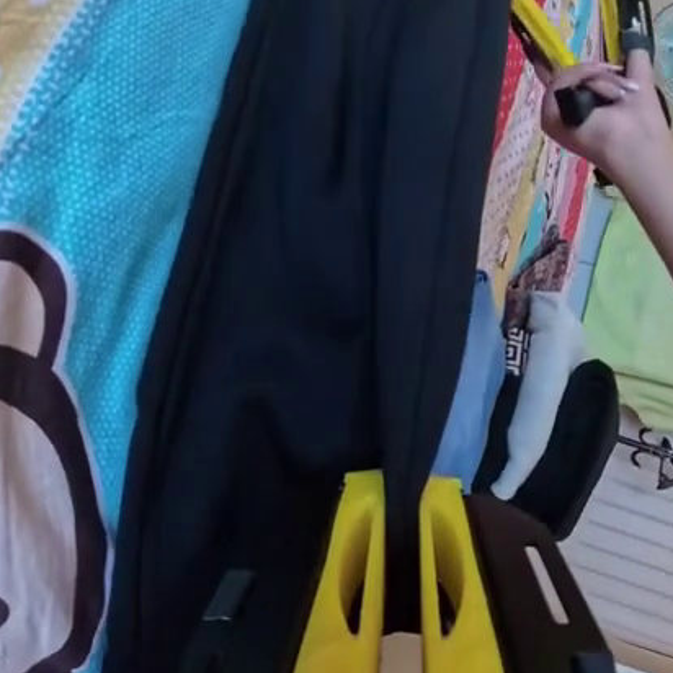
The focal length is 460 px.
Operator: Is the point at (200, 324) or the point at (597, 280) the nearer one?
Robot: point at (200, 324)
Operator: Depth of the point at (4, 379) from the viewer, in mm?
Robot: 129
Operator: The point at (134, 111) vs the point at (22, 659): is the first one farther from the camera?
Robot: yep
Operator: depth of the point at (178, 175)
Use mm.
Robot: 185
